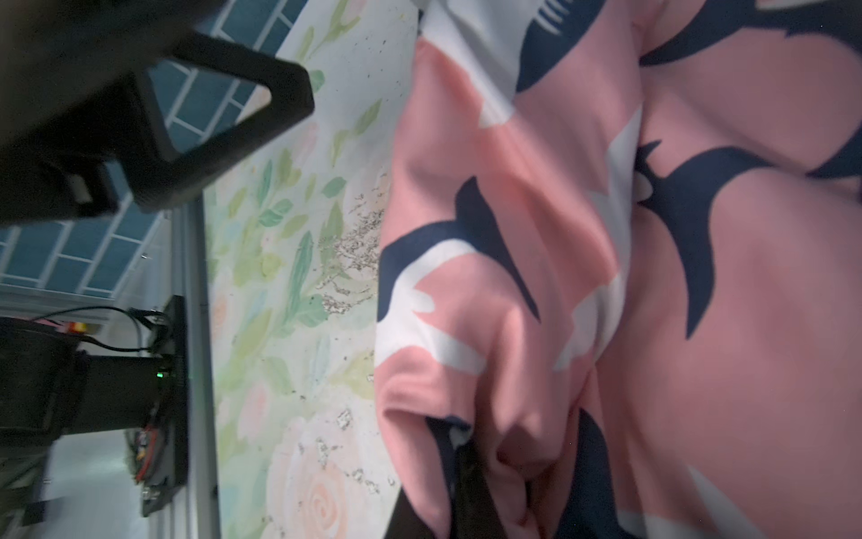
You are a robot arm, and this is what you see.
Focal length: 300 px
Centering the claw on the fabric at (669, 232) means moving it 0.076 metres right and 0.055 metres up.
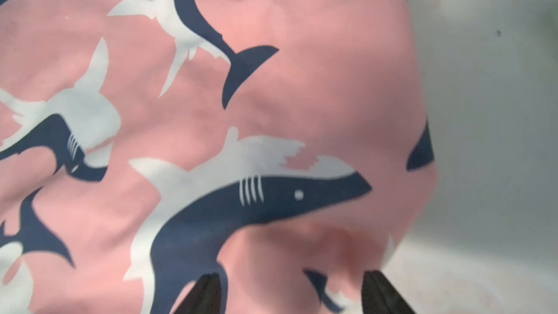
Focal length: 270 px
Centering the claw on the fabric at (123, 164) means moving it 0.090 metres left and 0.001 metres up.
